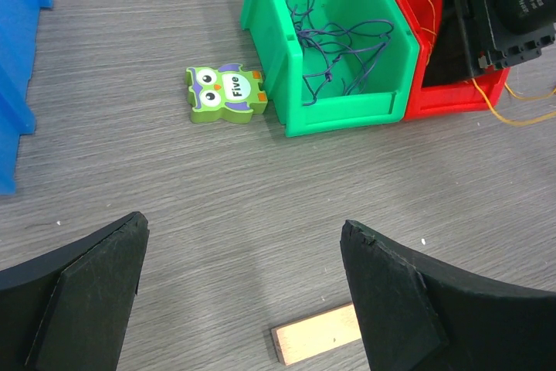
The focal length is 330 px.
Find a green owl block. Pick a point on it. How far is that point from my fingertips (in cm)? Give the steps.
Where the fingertips would meet: at (243, 227), depth ≈ 14.9 cm
Green owl block: at (228, 98), depth ≈ 29.5 cm
Forward = object depth - fingertip depth = 29.5 - 14.9 = 14.6 cm
Right of the fingertips ≈ -1.6 cm
Down from the fingertips ≈ -9.6 cm
Distance = √(forward² + right² + down²) = √(14.6² + (-1.6)² + (-9.6)²) = 17.5 cm
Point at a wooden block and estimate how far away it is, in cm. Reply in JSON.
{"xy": [316, 334], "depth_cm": 23.9}
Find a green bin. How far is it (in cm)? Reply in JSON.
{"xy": [374, 107], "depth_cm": 29.9}
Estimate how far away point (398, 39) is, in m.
0.29
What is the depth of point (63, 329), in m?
0.08
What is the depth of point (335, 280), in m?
0.27
